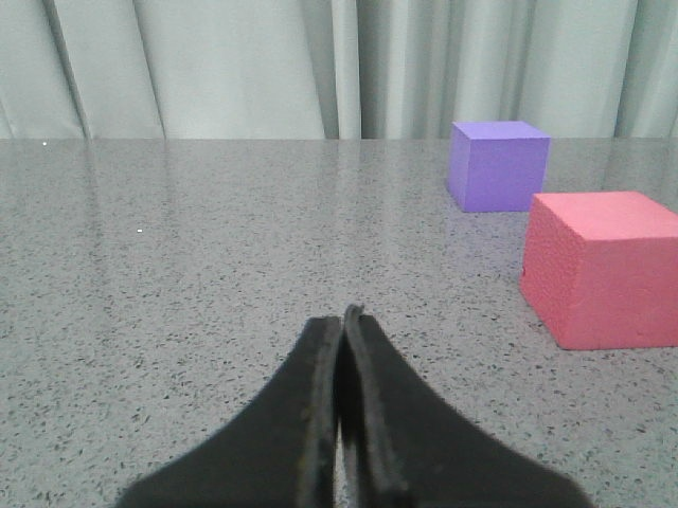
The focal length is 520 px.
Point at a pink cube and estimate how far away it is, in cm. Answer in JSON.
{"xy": [599, 279], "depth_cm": 23.6}
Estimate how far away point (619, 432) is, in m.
0.204
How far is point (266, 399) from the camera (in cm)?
8.1
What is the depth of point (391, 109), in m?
0.647
